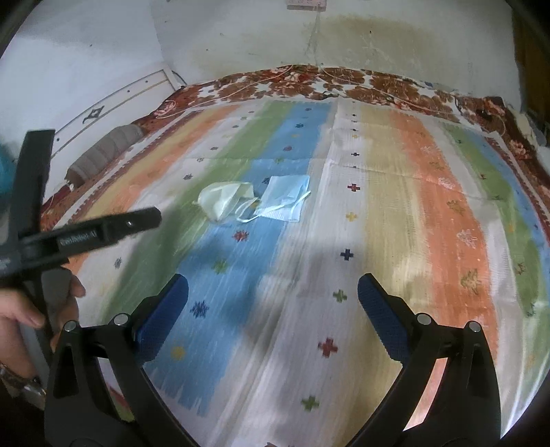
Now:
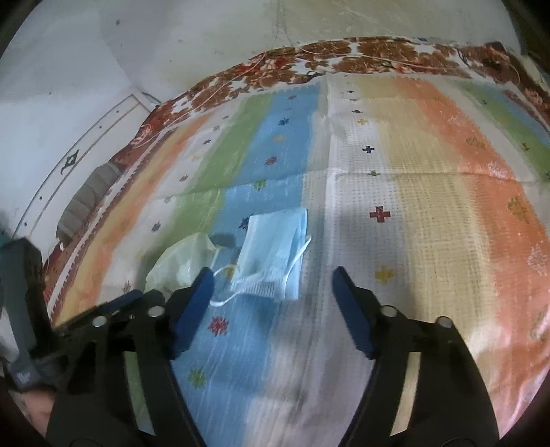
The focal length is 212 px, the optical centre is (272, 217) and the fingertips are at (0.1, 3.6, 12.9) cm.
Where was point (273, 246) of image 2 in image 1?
[285, 192]
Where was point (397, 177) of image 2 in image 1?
[368, 172]
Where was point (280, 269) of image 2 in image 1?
[289, 204]
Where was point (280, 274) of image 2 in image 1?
[289, 206]
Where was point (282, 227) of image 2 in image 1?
[292, 183]
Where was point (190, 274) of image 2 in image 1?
[224, 206]
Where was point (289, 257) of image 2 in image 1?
[296, 198]
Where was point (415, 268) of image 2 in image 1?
[370, 216]
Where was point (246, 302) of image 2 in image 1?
[263, 222]
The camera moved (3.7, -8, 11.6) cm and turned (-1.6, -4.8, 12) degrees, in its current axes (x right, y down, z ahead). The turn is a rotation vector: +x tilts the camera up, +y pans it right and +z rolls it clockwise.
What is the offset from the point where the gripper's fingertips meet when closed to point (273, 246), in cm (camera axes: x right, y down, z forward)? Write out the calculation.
Same point in image 1: (285, 192)
Lens distortion: small
Corrected for the turn = (285, 192) rotated by (1.6, 4.8, -12) degrees = (297, 182)
Disparity in y = 182 - 246 = -64 px
Pixels from centre = 182 - 217 = -35 px
Depth = (focal length * move down - pixels from centre * move ahead) / disparity = (212 * (-8) - (-35) * 11.6) / (-64) = (-1696 - (-406)) / (-64) = -1290 / (-64) = 20.2 cm
Right of the camera = (x - centre x) * depth / focal length = (273 - 272) * 20.2 / 212 = 0.1 cm
Down from the camera = (y - centre y) * depth / focal length = (246 - 217) * 20.2 / 212 = 2.8 cm
From the fingertips = (right, down, depth) - fingertips = (0.1, 2.8, 20.2) - (0.1, 3.6, 12.9) = (0.0, -0.8, 7.3) cm
Between the fingers? no
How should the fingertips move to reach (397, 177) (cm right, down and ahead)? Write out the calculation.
Same point in image 1: (368, 172)
Lens distortion: too large to triangulate
Depth by eye ~ 20.2 cm
Right of the camera ~ 13.8 cm
Down from the camera ~ -4.4 cm
From the fingertips = (right, down, depth) - fingertips = (13.8, -4.4, 20.2) - (0.1, 3.6, 12.9) = (13.7, -8.0, 7.3) cm
Between the fingers? no
